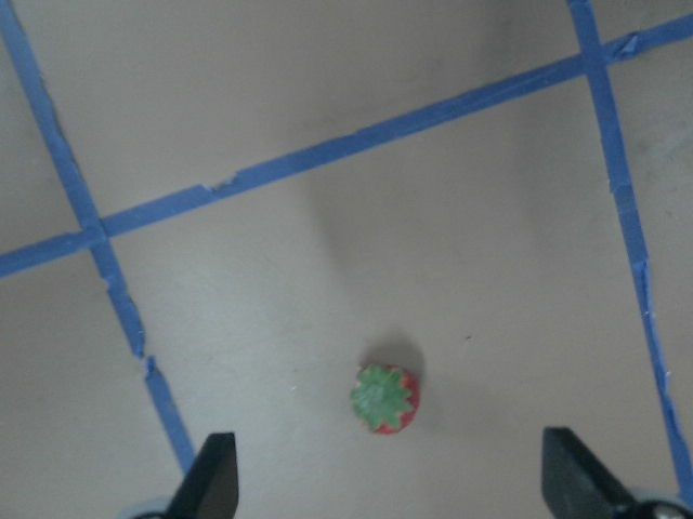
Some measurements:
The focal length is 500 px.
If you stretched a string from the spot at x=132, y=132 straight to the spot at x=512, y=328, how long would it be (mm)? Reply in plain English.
Measured point to point, the spot at x=132, y=132 and the spot at x=512, y=328 are 201 mm apart.
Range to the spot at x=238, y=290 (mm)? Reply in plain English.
The depth of the spot at x=238, y=290 is 237 mm.
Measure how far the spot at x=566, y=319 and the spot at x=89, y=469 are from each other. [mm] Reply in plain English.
A string stretched from the spot at x=566, y=319 to the spot at x=89, y=469 would measure 245 mm.
